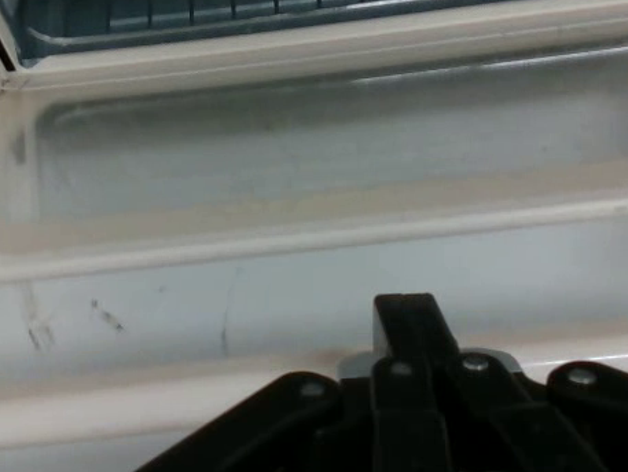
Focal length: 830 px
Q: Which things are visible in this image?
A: Black gripper, pale ridged surface, dark slatted or grid-like part
Q: Is the surface at column 90, row 288 nearer the camera than the surface at column 470, row 388 is? (yes/no)
A: no
Q: I want to know how far the point @ column 311, row 179 is from the camera. Give it in inches.
A: 18.2
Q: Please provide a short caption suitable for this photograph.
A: A black gripper is positioned before a pale, scuffed surface with raised ridges.
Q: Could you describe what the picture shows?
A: The picture shows a black gripper with metallic fasteners at the bottom edge, in front of a pale surface with beige ridges, greyish panels and dark scuff marks, with a dark slatted or grid-like part at the top.
